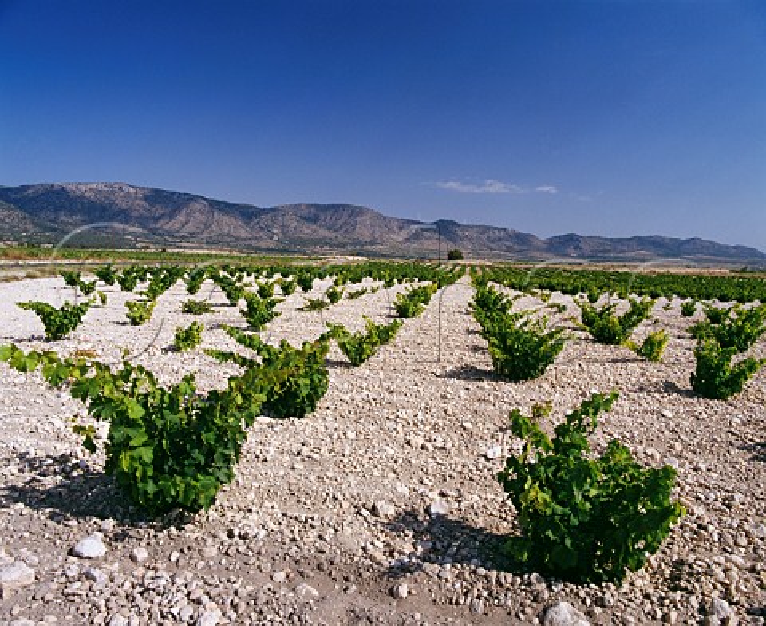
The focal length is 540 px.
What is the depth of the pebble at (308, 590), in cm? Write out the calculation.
Edges: (295, 589), (318, 593)
Actual size ≈ 15.3 cm
Apparent size = √((318 - 295)² + (593 - 589)²) = 23 px
Distance = focal length · actual size / apparent size = 540 · 15.3 / 23 = 359.2 cm
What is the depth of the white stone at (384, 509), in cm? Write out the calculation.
Edges: (371, 509), (395, 509)
Actual size ≈ 19.4 cm
Apparent size = 395 - 371 = 24 px
Distance = focal length · actual size / apparent size = 540 · 19.4 / 24 = 436.5 cm
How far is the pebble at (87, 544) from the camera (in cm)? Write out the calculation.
Edges: (71, 549), (107, 549)
Actual size ≈ 24.4 cm
Apparent size = 107 - 71 = 36 px
Distance = focal length · actual size / apparent size = 540 · 24.4 / 36 = 366.0 cm
